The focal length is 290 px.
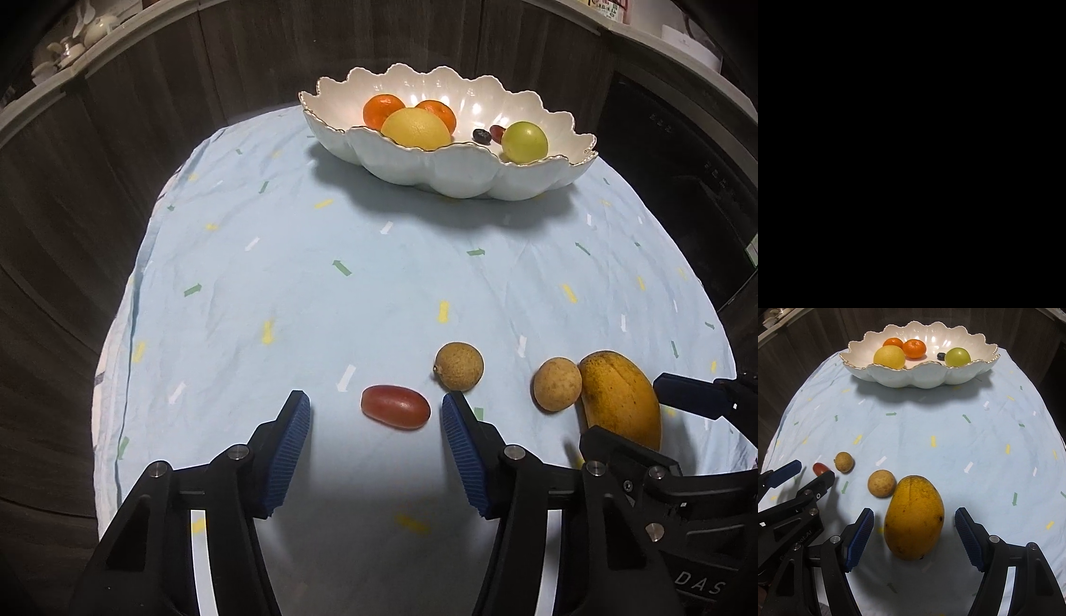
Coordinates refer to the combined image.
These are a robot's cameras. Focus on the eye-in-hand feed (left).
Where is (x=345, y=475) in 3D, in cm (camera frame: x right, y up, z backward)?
(-1.3, -6.6, -11.3)

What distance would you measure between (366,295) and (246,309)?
0.070 metres

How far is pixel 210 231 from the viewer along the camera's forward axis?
191mm

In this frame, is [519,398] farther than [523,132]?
No

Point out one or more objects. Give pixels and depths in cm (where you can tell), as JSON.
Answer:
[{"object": "red oblong grape", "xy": [395, 405], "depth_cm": 11.8}, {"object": "yellow mango", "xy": [621, 403]}, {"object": "pale blue cloth", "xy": [332, 309], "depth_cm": 15.8}]

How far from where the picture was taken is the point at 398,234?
188mm

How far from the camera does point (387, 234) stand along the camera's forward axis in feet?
0.618

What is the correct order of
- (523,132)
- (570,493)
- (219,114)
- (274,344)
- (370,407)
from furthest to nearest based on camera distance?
(219,114)
(523,132)
(274,344)
(370,407)
(570,493)

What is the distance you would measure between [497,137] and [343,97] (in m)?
0.174

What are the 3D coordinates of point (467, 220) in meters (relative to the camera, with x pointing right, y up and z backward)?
(0.067, 0.075, -0.198)

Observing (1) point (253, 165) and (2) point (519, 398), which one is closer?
(2) point (519, 398)

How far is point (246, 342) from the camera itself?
0.478 feet

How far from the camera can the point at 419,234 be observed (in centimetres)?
18.9

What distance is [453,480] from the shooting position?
0.363 ft

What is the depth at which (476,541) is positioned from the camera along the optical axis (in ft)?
0.310

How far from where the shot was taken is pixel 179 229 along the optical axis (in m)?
0.194

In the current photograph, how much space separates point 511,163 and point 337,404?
0.166 metres

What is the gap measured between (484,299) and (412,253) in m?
0.054
